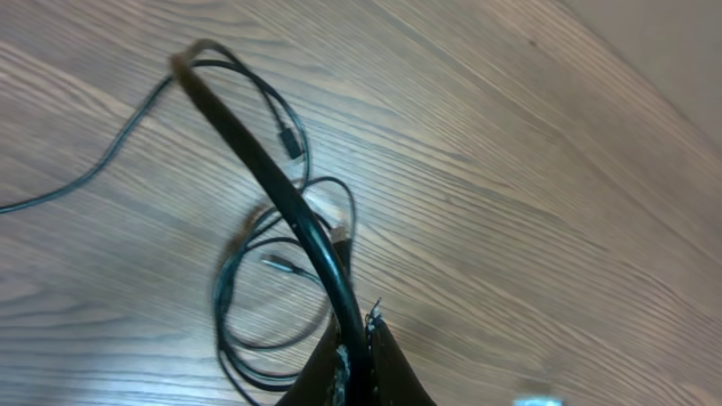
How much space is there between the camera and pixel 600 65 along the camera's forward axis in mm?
503

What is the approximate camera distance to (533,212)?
18.35 inches

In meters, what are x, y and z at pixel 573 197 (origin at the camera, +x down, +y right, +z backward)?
(-0.007, 0.284, -0.490)

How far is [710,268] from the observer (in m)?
0.60

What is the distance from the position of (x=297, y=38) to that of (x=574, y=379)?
0.55m

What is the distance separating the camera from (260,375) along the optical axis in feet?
1.16

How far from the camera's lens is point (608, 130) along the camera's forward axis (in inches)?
20.11

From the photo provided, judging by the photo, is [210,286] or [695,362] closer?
[210,286]

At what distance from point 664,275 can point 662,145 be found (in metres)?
0.20

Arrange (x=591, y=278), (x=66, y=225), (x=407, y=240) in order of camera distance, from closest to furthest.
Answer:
(x=66, y=225) < (x=407, y=240) < (x=591, y=278)

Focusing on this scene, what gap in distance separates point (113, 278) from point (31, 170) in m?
0.10

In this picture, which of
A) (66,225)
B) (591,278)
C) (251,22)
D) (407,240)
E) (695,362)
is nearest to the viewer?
(66,225)

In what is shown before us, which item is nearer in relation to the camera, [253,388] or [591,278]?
[253,388]

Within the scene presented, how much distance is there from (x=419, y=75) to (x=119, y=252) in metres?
0.34

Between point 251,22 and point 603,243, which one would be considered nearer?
point 251,22

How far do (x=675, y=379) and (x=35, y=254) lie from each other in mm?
839

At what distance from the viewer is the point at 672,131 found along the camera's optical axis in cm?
55.9

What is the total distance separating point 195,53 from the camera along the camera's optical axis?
32.8 cm

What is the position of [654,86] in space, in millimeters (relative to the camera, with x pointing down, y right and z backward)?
(-174, 436, -542)

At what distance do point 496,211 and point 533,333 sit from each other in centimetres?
16.9

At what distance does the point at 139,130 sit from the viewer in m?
0.32

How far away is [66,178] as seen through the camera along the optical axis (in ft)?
0.97

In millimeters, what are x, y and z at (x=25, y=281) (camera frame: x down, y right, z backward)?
(61, -263, -289)
